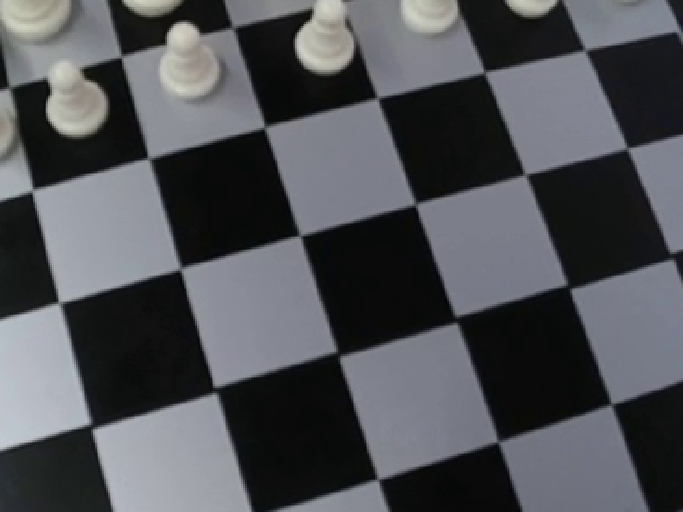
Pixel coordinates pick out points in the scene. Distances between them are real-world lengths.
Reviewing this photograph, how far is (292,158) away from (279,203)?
0.043ft

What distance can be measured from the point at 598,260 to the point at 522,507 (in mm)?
68

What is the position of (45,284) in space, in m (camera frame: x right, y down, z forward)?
(-0.075, 0.007, 0.232)

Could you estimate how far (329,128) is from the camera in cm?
25.1

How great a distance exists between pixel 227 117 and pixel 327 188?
0.108 feet

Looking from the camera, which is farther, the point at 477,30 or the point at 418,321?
the point at 477,30

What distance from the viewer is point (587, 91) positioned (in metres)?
0.26

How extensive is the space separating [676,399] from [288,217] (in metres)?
0.11

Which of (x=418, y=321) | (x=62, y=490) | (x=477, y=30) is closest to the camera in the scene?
(x=62, y=490)

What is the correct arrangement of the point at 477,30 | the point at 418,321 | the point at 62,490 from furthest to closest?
the point at 477,30
the point at 418,321
the point at 62,490

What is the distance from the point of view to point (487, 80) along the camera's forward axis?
0.854 feet

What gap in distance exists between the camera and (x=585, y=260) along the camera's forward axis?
0.810 feet

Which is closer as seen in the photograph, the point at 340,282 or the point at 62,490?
the point at 62,490

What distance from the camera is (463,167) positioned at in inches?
9.90

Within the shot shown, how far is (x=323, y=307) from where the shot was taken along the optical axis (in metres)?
0.24

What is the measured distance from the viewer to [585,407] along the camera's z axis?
23.5cm

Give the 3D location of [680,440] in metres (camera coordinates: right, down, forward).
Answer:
(0.088, 0.047, 0.234)

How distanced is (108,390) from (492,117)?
4.91 inches

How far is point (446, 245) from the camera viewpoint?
9.62 inches

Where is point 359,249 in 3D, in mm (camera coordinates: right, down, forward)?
(4, -2, 242)

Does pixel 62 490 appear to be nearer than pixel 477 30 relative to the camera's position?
Yes

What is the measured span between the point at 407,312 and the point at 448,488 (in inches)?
1.77

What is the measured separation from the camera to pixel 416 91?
0.26m
